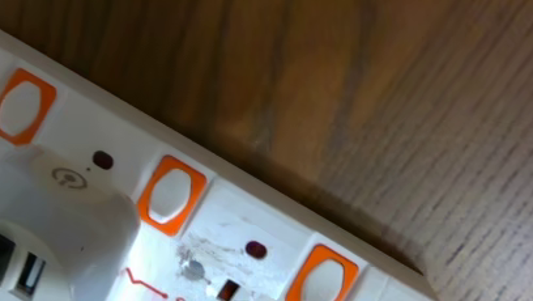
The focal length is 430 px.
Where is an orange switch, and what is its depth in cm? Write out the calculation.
Pixel: (320, 288)
Edge pixels: (299, 270), (344, 298)
Span in pixels = sqrt((344 - 299)^2 + (298 - 270)^2) = 53 px
Physical span: about 1.6 cm
Depth = focal length * physical span / span in pixels = 430 * 1.6 / 53 = 13.0 cm
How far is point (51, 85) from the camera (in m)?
0.133
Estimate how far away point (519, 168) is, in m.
0.132
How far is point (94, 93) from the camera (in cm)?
14.0
